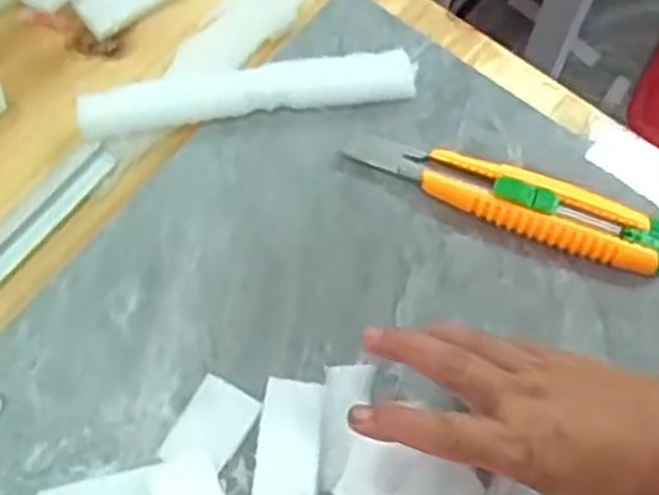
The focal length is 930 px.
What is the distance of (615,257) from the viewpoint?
497 mm

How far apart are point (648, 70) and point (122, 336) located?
1228 mm

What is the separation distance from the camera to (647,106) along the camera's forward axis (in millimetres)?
1456

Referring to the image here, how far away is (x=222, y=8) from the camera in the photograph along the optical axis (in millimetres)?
578

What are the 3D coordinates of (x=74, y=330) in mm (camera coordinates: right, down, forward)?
(-131, 43, 489)

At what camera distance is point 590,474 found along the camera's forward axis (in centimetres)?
37.6

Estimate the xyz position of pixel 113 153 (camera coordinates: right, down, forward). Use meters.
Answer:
(-0.121, -0.053, 0.528)

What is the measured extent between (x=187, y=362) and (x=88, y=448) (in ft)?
0.204

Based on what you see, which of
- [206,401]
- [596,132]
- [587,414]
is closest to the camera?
[587,414]

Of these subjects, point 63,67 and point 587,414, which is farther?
point 63,67

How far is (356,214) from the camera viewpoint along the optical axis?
1.693 ft

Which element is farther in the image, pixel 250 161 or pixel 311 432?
pixel 250 161

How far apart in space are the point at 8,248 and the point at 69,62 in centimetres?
12.5

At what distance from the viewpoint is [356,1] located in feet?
1.890

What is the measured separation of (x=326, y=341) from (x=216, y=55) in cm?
18.9

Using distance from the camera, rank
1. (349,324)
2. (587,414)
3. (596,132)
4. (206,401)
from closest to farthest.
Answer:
1. (587,414)
2. (206,401)
3. (349,324)
4. (596,132)

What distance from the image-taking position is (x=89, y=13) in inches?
22.42

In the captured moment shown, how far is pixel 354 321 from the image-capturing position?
1.622 ft

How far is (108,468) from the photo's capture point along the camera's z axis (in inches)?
17.98

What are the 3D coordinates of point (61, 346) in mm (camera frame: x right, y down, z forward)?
(-137, 50, 484)

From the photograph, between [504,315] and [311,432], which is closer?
[311,432]

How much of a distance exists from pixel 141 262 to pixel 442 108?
0.634ft

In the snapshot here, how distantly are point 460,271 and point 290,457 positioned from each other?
0.139 metres
